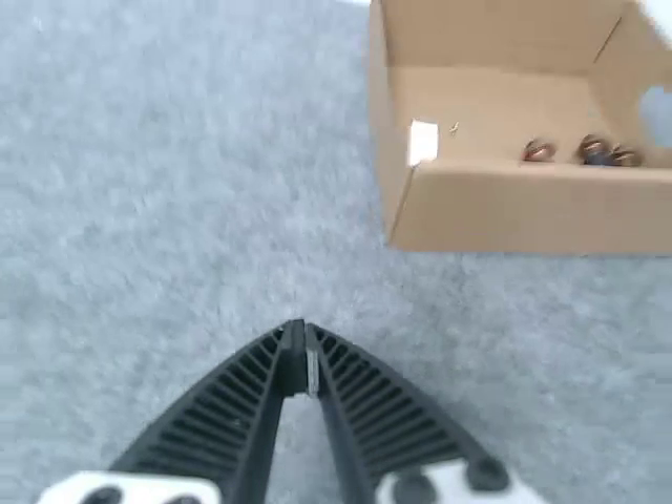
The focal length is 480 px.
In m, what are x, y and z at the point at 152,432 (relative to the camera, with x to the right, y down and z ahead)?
(-0.032, 0.034, 0.089)

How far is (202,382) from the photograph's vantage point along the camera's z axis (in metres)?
0.10

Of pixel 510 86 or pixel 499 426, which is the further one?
pixel 510 86

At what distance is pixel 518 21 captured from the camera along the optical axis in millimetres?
324

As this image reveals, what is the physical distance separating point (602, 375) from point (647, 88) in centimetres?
20.6

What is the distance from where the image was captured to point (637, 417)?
221 mm

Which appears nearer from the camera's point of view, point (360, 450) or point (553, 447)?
point (360, 450)

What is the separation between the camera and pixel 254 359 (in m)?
0.11

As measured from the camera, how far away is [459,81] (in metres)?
0.35

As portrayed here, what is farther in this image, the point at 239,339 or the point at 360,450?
the point at 239,339

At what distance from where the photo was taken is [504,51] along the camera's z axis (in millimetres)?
344

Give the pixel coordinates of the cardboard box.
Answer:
(504, 215)

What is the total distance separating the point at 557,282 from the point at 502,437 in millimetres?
84

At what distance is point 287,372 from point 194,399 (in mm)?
28

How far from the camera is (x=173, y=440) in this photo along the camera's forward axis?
8.8 centimetres

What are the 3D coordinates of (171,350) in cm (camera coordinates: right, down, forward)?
(-6.2, 4.0, 18.9)

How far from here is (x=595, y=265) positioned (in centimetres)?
24.8

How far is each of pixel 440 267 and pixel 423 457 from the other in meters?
0.16
